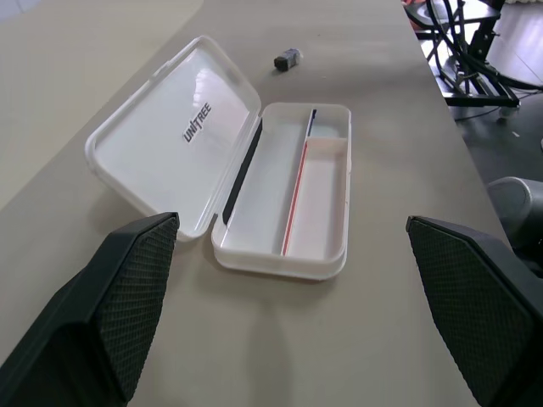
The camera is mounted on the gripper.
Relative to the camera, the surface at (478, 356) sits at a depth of 69 mm.
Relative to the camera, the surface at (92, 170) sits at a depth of 194 mm.
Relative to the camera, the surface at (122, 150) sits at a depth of 203 mm.
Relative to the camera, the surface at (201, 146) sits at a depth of 250 mm.
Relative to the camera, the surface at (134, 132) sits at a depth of 212 mm.
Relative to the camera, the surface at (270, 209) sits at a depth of 258 mm.
